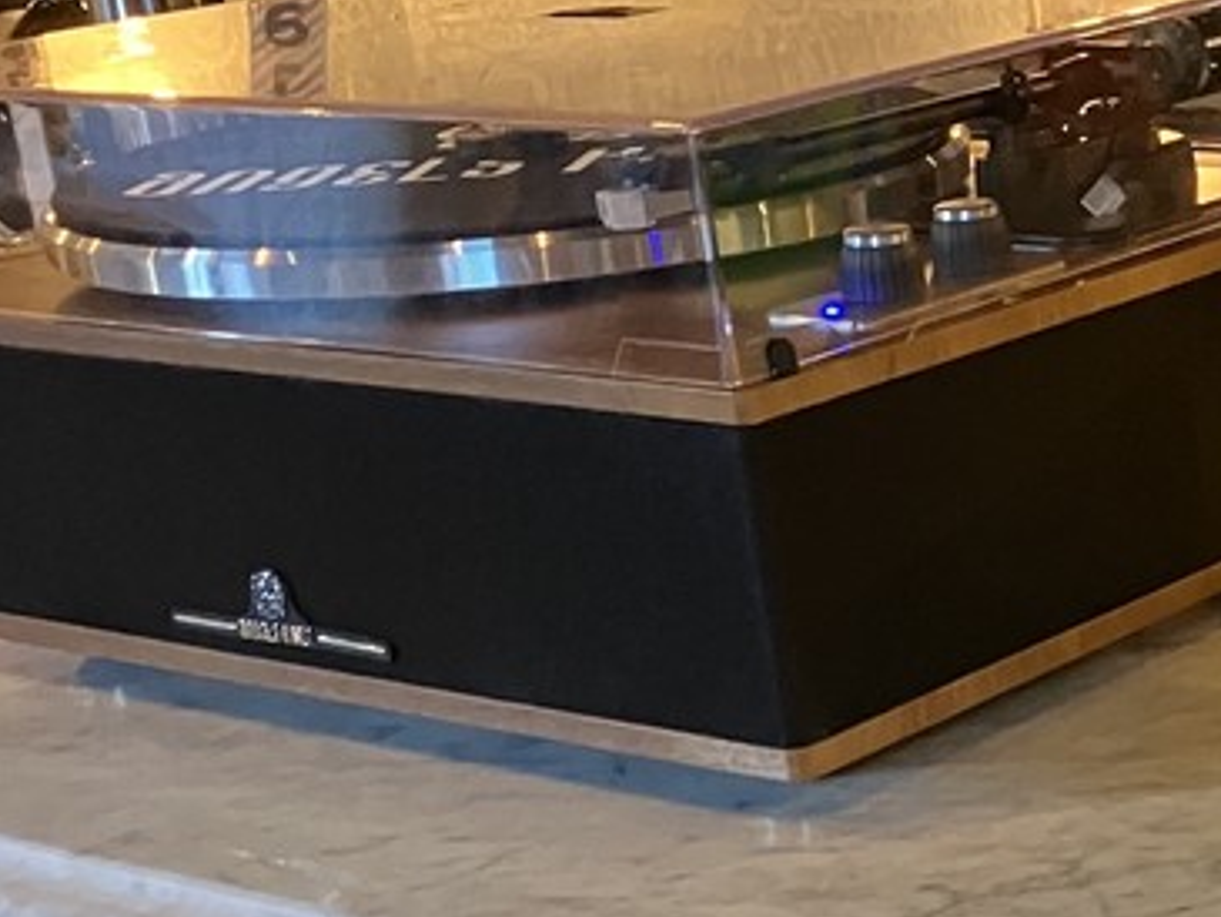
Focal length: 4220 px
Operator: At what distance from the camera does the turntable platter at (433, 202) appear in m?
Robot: 1.43m
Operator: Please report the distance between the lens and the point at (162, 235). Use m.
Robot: 1.50m
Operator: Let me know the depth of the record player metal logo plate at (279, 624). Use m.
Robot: 1.47m
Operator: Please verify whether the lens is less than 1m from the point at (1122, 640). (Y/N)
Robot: N
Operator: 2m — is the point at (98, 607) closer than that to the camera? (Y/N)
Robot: Y
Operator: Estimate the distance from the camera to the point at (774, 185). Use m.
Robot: 1.36m
